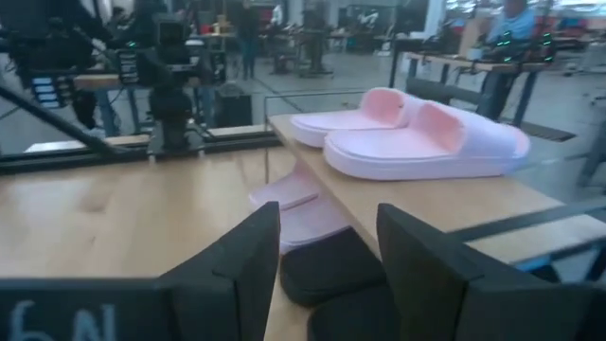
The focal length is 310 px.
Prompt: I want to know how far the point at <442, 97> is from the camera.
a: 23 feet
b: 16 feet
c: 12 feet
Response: c

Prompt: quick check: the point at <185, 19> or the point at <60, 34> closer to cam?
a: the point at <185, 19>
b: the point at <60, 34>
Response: a

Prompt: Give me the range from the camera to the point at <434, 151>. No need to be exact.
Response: 1 foot

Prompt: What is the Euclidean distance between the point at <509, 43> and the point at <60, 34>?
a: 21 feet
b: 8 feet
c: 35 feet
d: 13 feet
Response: d

